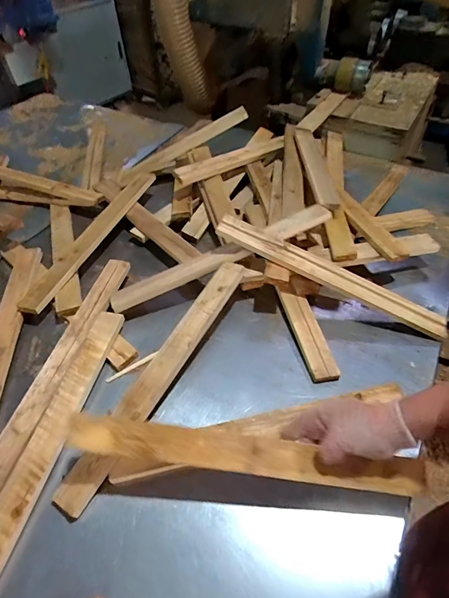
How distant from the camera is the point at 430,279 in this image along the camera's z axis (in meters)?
0.881

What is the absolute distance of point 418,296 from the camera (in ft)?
2.810

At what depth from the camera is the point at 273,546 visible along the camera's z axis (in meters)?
0.523

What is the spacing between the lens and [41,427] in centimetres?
62.0

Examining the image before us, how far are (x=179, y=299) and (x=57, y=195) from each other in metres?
0.542

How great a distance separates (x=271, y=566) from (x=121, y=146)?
5.070 ft

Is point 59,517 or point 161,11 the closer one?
point 59,517

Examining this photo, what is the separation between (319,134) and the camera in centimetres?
132.7

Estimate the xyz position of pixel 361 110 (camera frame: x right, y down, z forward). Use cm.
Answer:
(51.0, -70.3, 133.7)

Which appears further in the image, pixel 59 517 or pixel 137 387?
pixel 137 387

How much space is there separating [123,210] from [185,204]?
171mm

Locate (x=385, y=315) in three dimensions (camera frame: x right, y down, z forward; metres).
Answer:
(0.346, 0.035, 0.774)

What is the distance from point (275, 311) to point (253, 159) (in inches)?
22.43

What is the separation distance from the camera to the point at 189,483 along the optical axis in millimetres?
573

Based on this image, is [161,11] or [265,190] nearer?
[265,190]

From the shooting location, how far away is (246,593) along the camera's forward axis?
49.6cm

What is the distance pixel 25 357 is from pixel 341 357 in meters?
0.638

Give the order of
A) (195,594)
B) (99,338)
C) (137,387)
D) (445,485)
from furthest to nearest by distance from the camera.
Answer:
(445,485) > (99,338) > (137,387) > (195,594)

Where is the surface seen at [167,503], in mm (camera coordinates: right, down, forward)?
(-86, 310, 560)

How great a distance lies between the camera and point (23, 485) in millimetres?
558

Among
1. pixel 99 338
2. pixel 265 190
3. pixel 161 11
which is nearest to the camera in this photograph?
pixel 99 338

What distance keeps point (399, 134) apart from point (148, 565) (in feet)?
4.620

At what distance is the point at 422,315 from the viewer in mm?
743
